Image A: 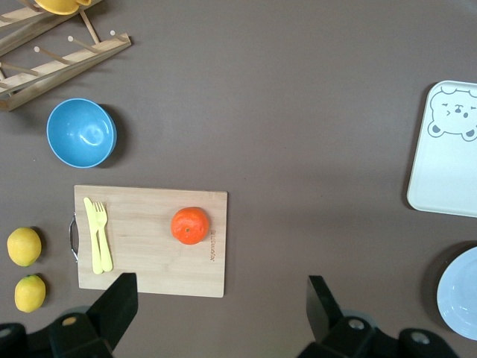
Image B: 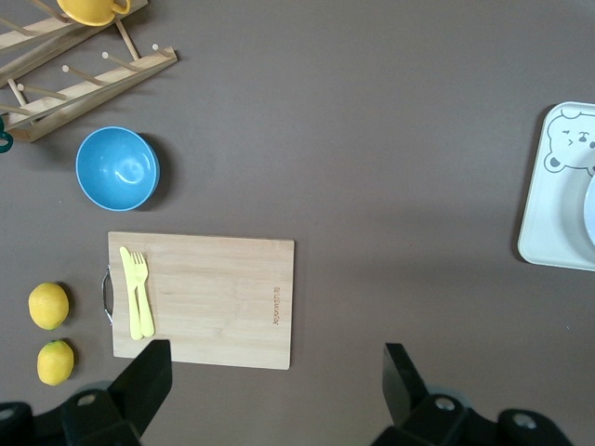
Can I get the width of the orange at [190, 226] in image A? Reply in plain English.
7.7 cm
